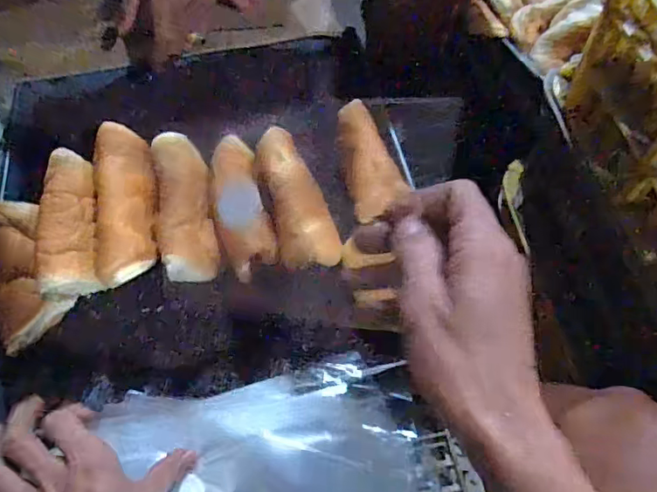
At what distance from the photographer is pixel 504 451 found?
218 mm

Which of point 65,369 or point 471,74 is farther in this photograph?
point 471,74

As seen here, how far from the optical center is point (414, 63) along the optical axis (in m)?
0.647

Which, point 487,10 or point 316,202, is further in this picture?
point 487,10

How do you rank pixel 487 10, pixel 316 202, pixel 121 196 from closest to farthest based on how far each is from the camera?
pixel 121 196 → pixel 316 202 → pixel 487 10

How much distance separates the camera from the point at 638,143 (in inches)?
14.51

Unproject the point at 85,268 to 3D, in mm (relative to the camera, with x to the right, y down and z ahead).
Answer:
(-228, 21, 479)

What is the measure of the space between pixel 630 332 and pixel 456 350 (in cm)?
22.6

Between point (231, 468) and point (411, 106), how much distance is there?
46.2cm

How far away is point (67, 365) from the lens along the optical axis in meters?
0.497

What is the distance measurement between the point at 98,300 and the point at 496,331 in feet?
1.314

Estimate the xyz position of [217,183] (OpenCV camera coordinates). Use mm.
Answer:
(-106, -60, 496)

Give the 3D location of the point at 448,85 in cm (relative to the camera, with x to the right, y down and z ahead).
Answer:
(14.2, -19.3, 63.7)

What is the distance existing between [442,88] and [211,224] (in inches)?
13.23

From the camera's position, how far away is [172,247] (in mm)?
471

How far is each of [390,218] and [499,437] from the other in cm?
12.3

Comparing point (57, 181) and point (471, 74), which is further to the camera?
point (471, 74)

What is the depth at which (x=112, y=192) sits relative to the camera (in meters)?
0.470

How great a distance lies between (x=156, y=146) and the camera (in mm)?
498

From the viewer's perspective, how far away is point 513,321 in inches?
9.43

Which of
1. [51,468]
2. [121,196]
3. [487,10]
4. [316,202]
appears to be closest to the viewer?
[51,468]

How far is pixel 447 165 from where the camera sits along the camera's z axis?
0.650m

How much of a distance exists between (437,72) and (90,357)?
0.501 m
